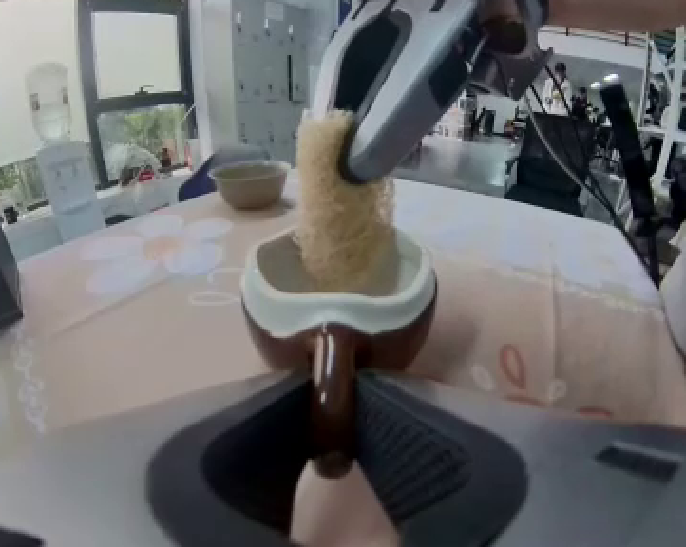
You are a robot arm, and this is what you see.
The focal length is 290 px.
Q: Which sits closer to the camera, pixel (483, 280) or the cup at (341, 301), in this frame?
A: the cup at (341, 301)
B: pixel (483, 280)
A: A
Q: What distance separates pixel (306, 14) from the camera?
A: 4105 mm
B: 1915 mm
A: B
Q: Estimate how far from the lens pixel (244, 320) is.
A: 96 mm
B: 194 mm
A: B
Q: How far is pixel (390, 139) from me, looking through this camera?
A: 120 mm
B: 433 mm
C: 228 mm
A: A
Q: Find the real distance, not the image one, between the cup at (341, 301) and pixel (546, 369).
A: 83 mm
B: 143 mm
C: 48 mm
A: B
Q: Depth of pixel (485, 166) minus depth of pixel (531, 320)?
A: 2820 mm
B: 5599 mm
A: A
